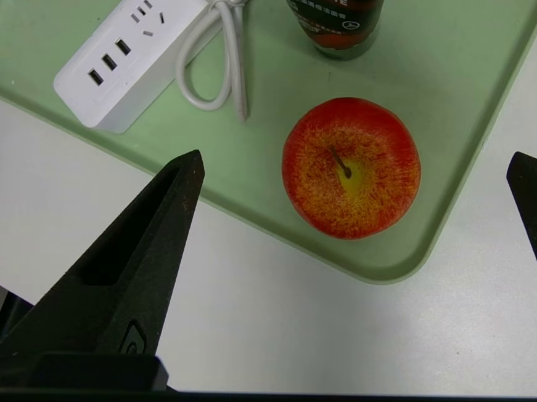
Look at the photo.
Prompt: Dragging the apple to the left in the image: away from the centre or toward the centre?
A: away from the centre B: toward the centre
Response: B: toward the centre

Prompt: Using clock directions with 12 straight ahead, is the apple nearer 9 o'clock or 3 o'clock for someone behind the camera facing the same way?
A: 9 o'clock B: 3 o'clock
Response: B: 3 o'clock

